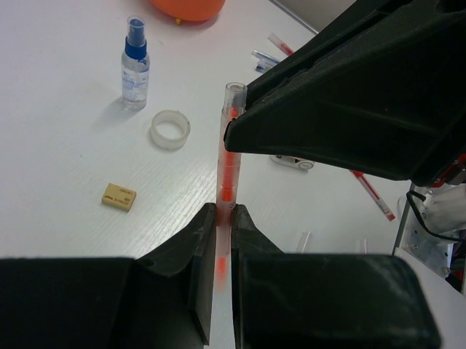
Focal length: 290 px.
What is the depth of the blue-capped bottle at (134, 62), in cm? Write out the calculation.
Physical size: about 3.0 cm
Edge pixels: (121, 62), (149, 62)
Size in the image = 149 - 121 = 28 px
Distance = focal length * physical size / size in the image = 290 * 3.0 / 28 = 31.1 cm
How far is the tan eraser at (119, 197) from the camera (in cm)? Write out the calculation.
Physical size: about 3.2 cm
Edge pixels: (105, 192), (132, 202)
Size in the image = sqrt((132 - 105)^2 + (202 - 192)^2) = 29 px
Distance = focal length * physical size / size in the image = 290 * 3.2 / 29 = 32.0 cm
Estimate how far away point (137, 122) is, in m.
0.377
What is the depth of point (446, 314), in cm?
40.6
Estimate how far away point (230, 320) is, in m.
0.315
